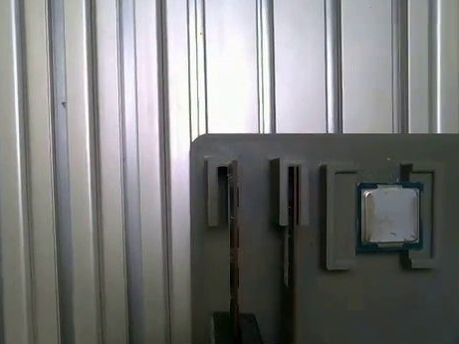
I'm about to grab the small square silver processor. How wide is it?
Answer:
Roughly 1.2 inches
